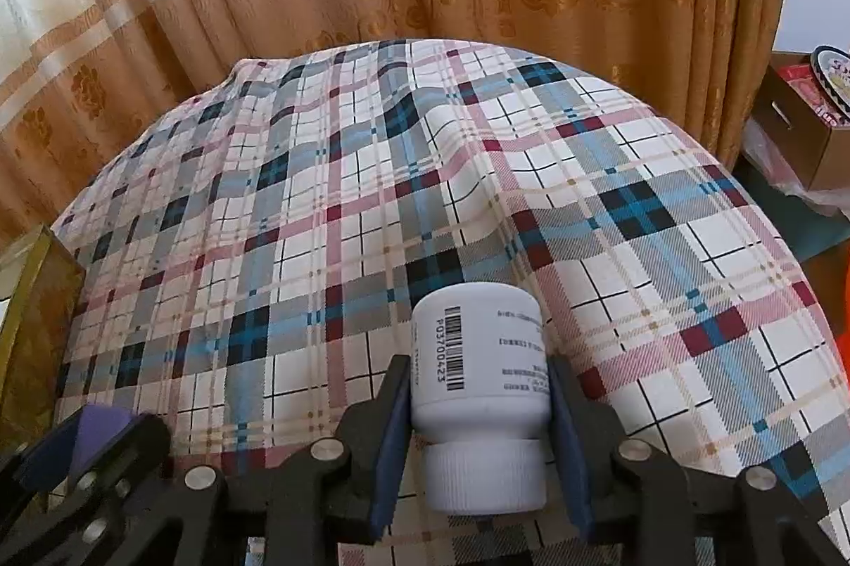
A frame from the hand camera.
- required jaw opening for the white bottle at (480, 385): 3 centimeters
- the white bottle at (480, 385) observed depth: 9 centimeters
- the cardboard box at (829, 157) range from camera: 52 centimeters
